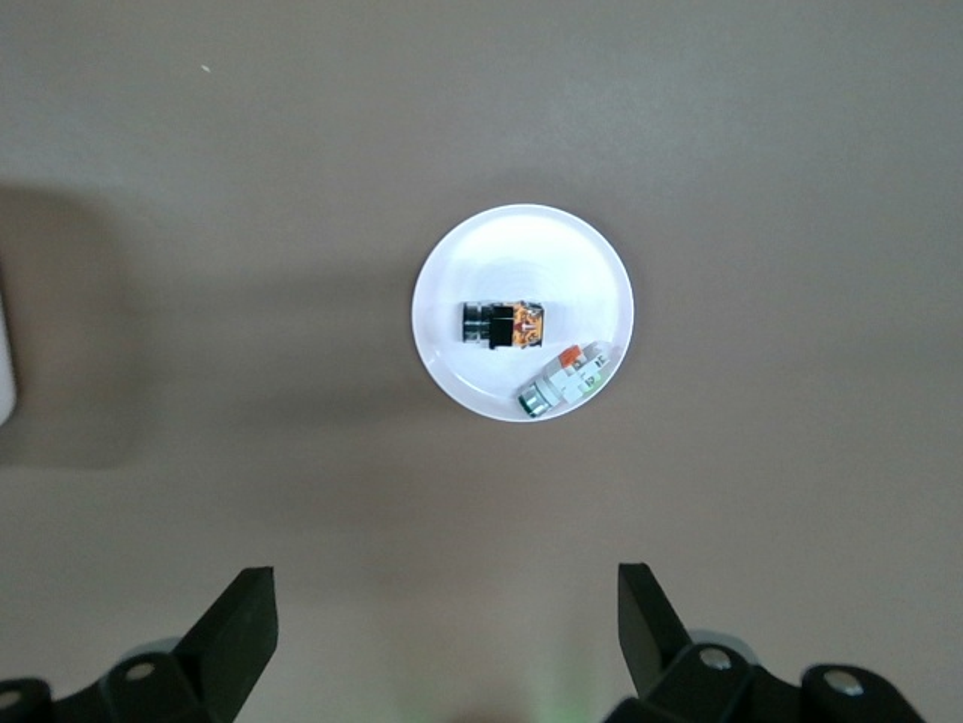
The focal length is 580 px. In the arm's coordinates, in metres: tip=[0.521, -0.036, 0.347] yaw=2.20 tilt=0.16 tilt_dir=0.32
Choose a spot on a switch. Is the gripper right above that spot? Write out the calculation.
Switch: pixel (501, 324)
Spot straight below the gripper: (487, 329)
Error right in the image ~ 0.013 m
Error up in the image ~ 0.004 m
Image right, in the arm's axes = (cos(yaw), sin(yaw)) = (cos(2.20), sin(2.20)) = (-0.589, 0.808)
Image up, in the arm's axes = (-sin(yaw), cos(yaw)) = (-0.808, -0.589)
Move = error right * image right + error up * image up = 0.013 * (-0.589, 0.808) + 0.004 * (-0.808, -0.589) = (-0.011, 0.008) m
New position = tip + move = (0.521, -0.036) + (-0.011, 0.008) = (0.510, -0.028) m
Length of the move = sqrt((-0.011)**2 + 0.008**2) = 0.014 m
Lined up (within 0.02 m)? 0.014 < 0.02, so yes
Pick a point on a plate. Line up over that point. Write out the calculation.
Plate: pixel (528, 250)
Spot straight below the gripper: (487, 329)
Error right in the image ~ 0.035 m
Error up in the image ~ 0.061 m
Image right, in the arm's axes = (cos(yaw), sin(yaw)) = (cos(2.20), sin(2.20)) = (-0.589, 0.808)
Image up, in the arm's axes = (-sin(yaw), cos(yaw)) = (-0.808, -0.589)
Move = error right * image right + error up * image up = 0.035 * (-0.589, 0.808) + 0.061 * (-0.808, -0.589) = (-0.070, -0.008) m
New position = tip + move = (0.521, -0.036) + (-0.070, -0.008) = (0.451, -0.044) m
Length of the move = sqrt((-0.070)**2 + (-0.008)**2) = 0.070 m
Already lined up (within 0.02 m)? 0.070 >= 0.02, so no
